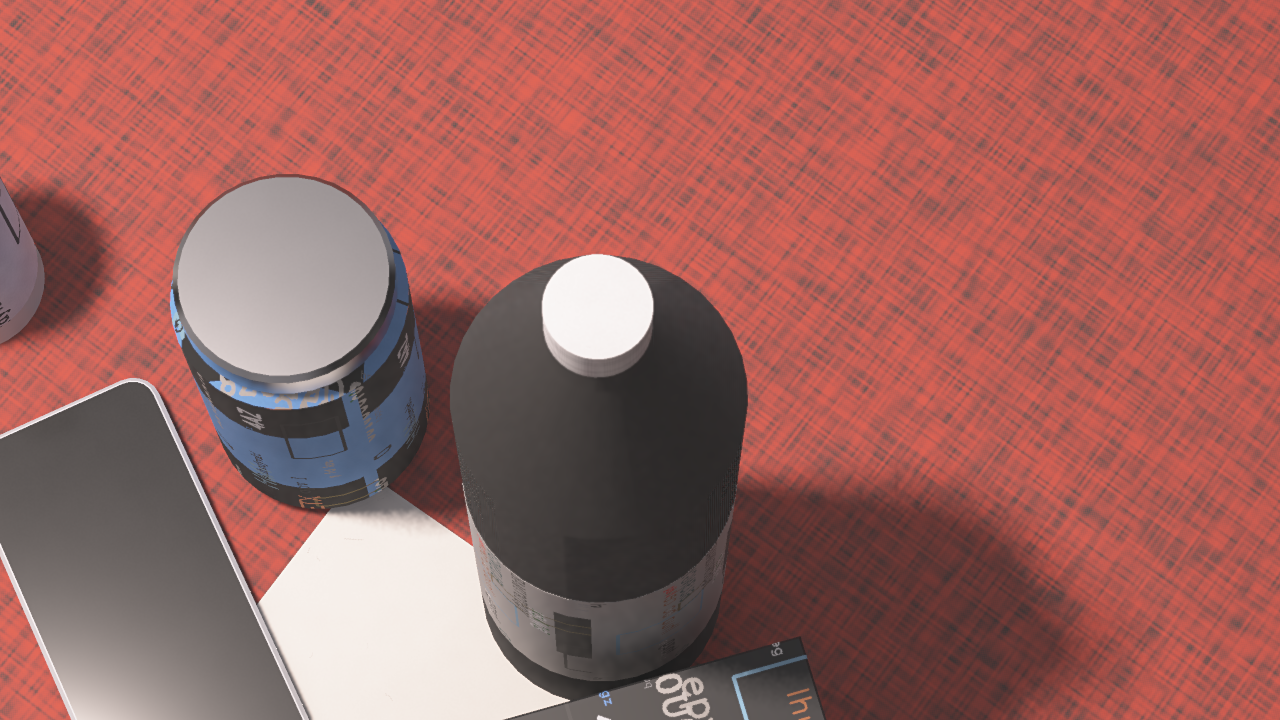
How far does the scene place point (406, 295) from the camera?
1.018 metres

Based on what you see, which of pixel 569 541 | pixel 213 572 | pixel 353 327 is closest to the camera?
pixel 569 541

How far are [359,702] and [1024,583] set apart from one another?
9.74 inches

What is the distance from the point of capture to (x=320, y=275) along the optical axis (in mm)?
999

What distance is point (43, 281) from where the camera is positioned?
1154 mm

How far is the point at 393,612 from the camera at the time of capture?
1.116 metres

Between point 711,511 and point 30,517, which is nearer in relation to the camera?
point 711,511

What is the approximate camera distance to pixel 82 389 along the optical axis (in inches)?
45.00

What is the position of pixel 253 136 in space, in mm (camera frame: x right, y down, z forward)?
(-149, -86, 1176)

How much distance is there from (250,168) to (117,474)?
0.133 m

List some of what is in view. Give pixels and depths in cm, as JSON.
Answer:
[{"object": "jar", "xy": [302, 339], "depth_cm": 99.2}]

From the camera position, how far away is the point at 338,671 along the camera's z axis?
110.9cm

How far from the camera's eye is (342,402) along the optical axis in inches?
39.89

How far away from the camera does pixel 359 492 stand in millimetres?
1113

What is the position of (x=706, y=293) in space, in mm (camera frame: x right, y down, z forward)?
(25, -25, 1157)

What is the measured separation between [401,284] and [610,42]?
21.0 centimetres

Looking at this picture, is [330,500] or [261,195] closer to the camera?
[261,195]

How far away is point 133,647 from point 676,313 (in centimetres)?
32.3
